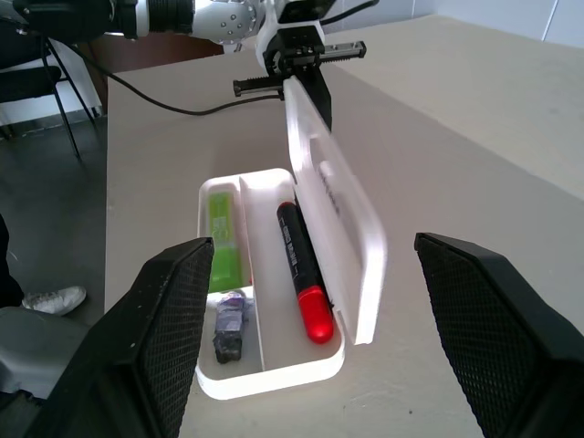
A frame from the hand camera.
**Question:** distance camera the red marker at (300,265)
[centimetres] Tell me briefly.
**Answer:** Along the camera's viewing axis, the red marker at (300,265) is 25.4 cm out.

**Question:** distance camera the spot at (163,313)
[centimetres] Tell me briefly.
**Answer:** Along the camera's viewing axis, the spot at (163,313) is 6.6 cm out.

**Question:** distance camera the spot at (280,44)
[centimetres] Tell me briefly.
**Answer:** Along the camera's viewing axis, the spot at (280,44) is 30.6 cm out.

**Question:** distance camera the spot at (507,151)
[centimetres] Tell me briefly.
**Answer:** Along the camera's viewing axis, the spot at (507,151) is 38.5 cm out.

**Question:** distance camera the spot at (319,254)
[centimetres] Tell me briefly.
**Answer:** Along the camera's viewing axis, the spot at (319,254) is 24.5 cm out.

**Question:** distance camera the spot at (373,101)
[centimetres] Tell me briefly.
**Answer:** Along the camera's viewing axis, the spot at (373,101) is 50.9 cm out.

